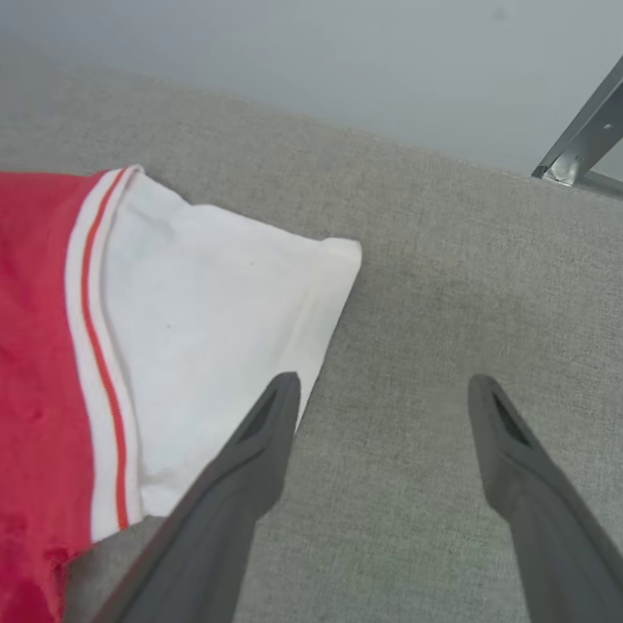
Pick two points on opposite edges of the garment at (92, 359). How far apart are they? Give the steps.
Actual size ≈ 16.4 cm
Opposite edges: (92, 176), (92, 542)
Size in the image = 542 − 176 = 366 px
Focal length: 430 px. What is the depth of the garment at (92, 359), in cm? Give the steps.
Depth = focal length × actual size / size in the image = 430 × 16.4 / 366 = 19.3 cm
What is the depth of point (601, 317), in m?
0.23
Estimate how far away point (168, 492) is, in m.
0.17
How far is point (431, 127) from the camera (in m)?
0.43
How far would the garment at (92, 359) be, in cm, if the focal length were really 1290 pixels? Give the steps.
Depth = focal length × actual size / size in the image = 1290 × 16.4 / 366 = 57.8 cm
